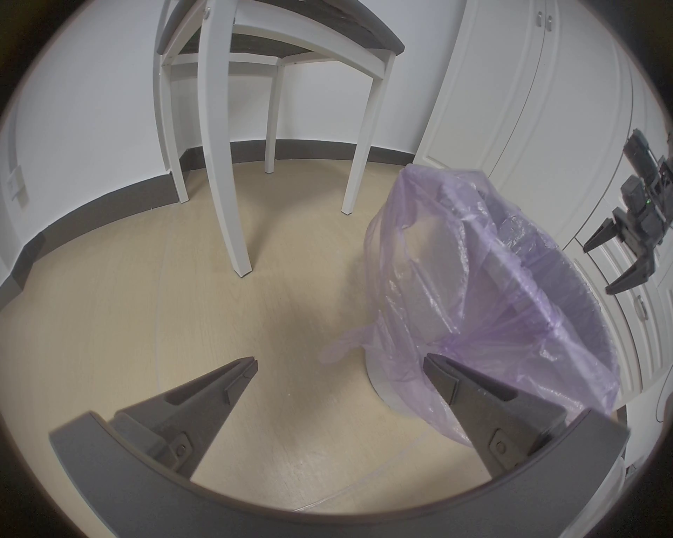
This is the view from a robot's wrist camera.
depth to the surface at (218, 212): 213 millimeters
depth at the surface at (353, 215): 510 millimeters
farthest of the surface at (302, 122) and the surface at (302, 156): The surface at (302, 156)
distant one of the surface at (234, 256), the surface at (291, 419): The surface at (234, 256)
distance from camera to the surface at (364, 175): 779 millimeters
